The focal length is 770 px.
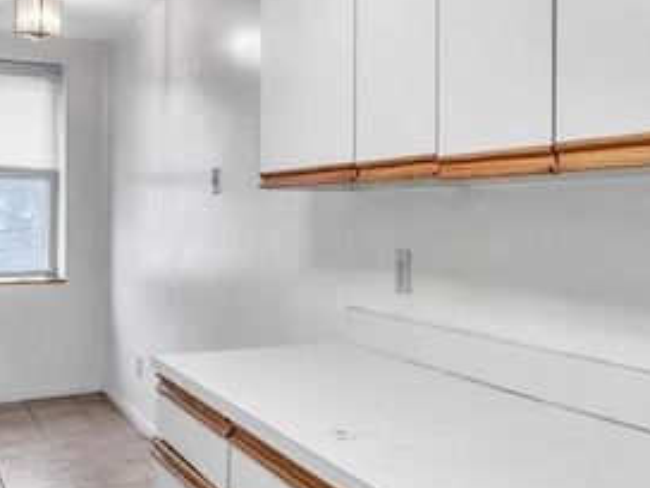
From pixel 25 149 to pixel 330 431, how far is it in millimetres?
4458

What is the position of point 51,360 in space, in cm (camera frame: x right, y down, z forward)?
(-187, 79, 534)

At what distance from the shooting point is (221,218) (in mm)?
3572

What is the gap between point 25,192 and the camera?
5.33 m

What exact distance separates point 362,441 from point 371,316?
3.20ft

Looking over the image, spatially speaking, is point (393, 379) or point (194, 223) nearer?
point (393, 379)

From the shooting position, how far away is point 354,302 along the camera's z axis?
2515 mm

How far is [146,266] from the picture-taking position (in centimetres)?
456

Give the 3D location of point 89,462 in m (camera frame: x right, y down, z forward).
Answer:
(-1.22, 1.14, 4.05)

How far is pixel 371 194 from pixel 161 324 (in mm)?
2246

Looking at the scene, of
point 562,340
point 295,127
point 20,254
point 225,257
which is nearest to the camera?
point 562,340

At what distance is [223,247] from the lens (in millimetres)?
3547

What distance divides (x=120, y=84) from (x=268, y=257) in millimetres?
2526

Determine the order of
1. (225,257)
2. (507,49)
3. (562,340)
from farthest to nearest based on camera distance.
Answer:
(225,257), (562,340), (507,49)

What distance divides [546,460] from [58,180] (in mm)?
4712

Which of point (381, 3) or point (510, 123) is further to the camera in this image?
point (381, 3)

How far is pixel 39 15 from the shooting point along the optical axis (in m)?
3.70

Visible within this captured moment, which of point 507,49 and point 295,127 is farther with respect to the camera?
point 295,127

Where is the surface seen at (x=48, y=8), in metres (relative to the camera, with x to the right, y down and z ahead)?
(-1.32, -1.13, 3.73)

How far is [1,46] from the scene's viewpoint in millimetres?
5118

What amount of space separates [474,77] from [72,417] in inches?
162

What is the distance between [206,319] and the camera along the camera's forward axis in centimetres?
372

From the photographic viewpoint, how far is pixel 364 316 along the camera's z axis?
94.7 inches
